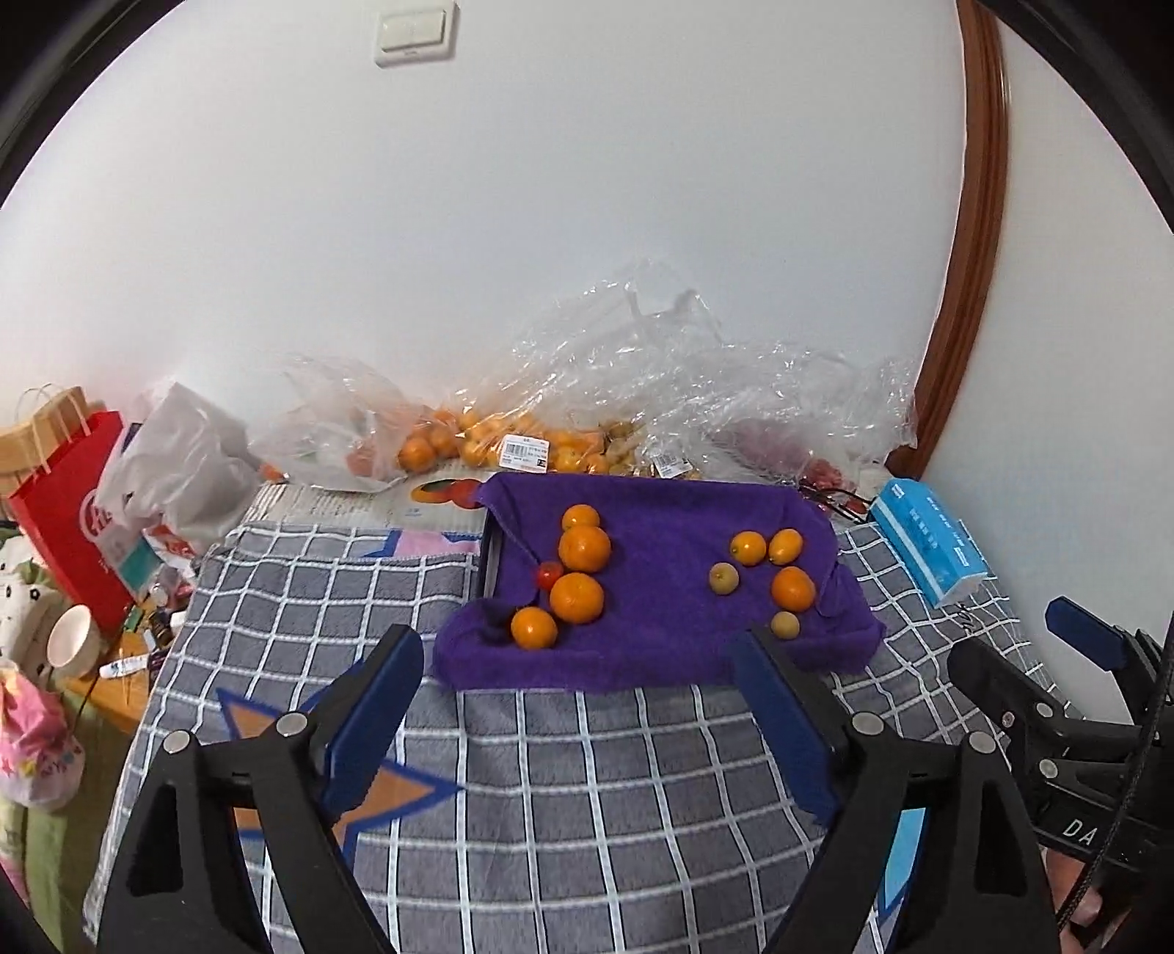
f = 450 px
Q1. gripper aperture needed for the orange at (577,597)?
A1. approximately 4.0 centimetres

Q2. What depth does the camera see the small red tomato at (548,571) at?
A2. approximately 35.9 centimetres

